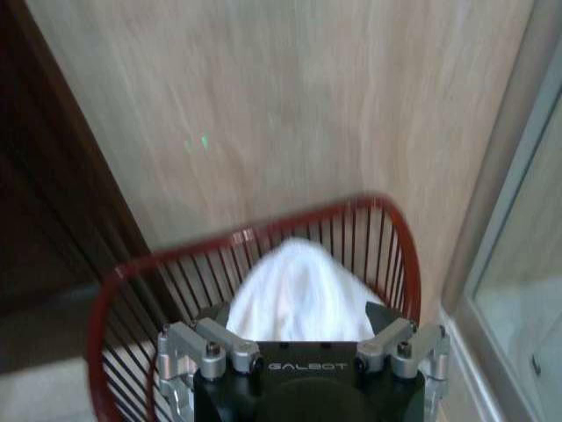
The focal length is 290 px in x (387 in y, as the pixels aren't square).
Question: Who's closer to the camera, pixel (183, 301) or pixel (128, 275)?
A: pixel (183, 301) B: pixel (128, 275)
Answer: B

Question: Tell me how far into the scene pixel (379, 224) sits, measured from the camera.
A: 22 cm B: 40 cm
Answer: B

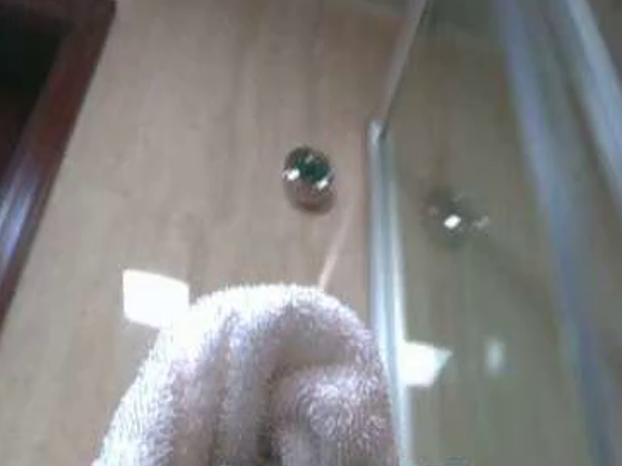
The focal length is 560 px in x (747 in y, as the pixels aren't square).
Question: Who's closer to the camera, pixel (367, 50) or pixel (370, 167)?
A: pixel (367, 50) B: pixel (370, 167)
Answer: B

Question: Tell me how far into the scene pixel (225, 93) sits, measured from the camera.
A: 109 cm B: 38 cm C: 22 cm D: 64 cm
Answer: A

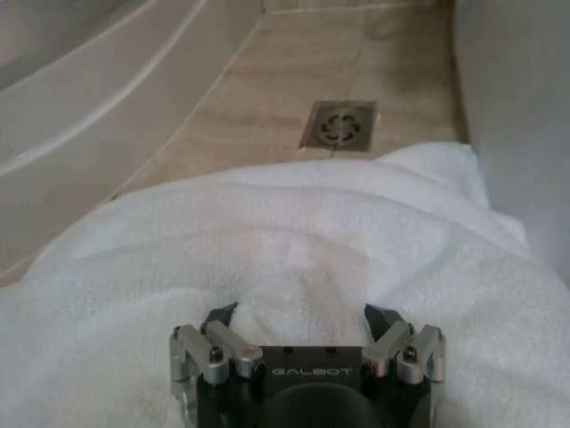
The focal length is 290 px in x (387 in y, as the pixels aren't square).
Question: Who's closer to the camera, pixel (475, 163) or pixel (482, 334)?
A: pixel (475, 163) B: pixel (482, 334)
Answer: B

Question: Tell me how far into the scene pixel (423, 193) sits, measured from the camera.
A: 13 cm B: 26 cm C: 6 cm
Answer: B

